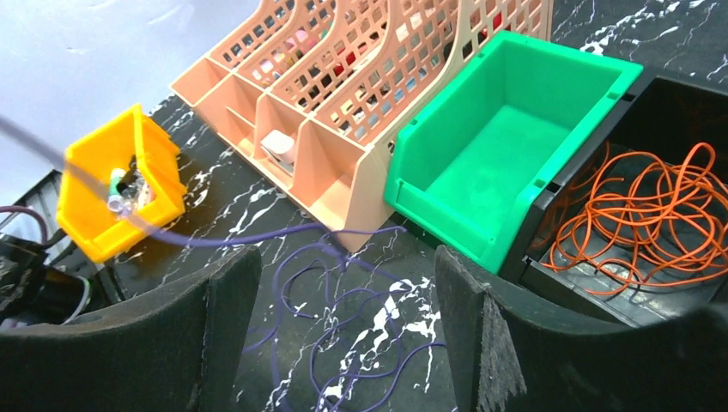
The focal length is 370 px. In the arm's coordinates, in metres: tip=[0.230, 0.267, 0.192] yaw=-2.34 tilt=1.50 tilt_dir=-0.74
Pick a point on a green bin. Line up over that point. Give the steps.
Green bin: pixel (507, 146)
Spot straight below the gripper: (432, 358)
Offset right in the image ≈ 0.098 m
Offset up in the image ≈ 0.185 m
Image right, in the arm's axes = (cos(yaw), sin(yaw)) = (cos(-2.34), sin(-2.34)) = (-0.696, -0.718)
Image up, in the arm's axes = (-sin(yaw), cos(yaw)) = (0.718, -0.696)
Move = offset right × image right + offset up × image up = 0.098 × (-0.696, -0.718) + 0.185 × (0.718, -0.696) = (0.065, -0.199) m
Target = tip + move = (0.230, 0.267) + (0.065, -0.199) = (0.295, 0.068) m
Distance to move = √(0.065² + (-0.199)²) = 0.209 m
Lined up before moving (within 0.02 m)? 0.209 ≥ 0.02, so no
